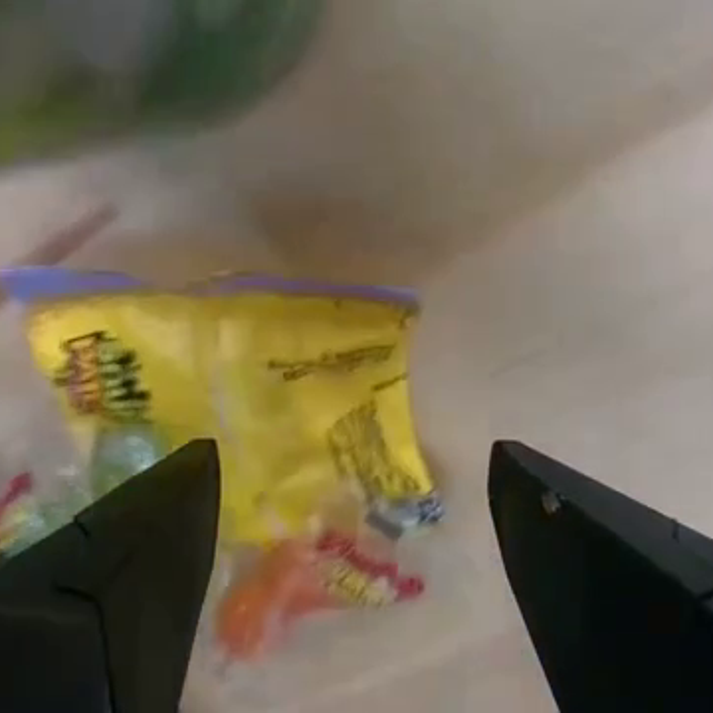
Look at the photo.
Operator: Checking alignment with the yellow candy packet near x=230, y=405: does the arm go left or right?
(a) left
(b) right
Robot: a
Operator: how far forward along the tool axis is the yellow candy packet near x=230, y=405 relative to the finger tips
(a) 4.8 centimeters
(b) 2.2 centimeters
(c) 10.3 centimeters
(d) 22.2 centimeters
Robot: b
